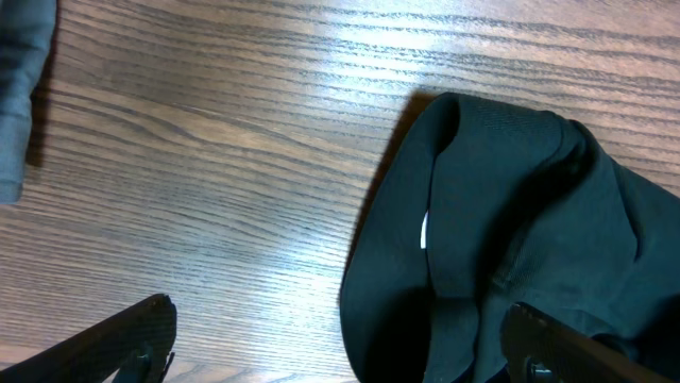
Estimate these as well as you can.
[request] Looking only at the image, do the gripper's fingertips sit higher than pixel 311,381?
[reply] yes
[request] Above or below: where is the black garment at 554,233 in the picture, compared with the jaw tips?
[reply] above
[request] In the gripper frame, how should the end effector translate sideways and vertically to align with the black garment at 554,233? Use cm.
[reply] 12.2 centimetres to the right and 3.5 centimetres down
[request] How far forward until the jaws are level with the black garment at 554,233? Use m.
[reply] 0.095 metres
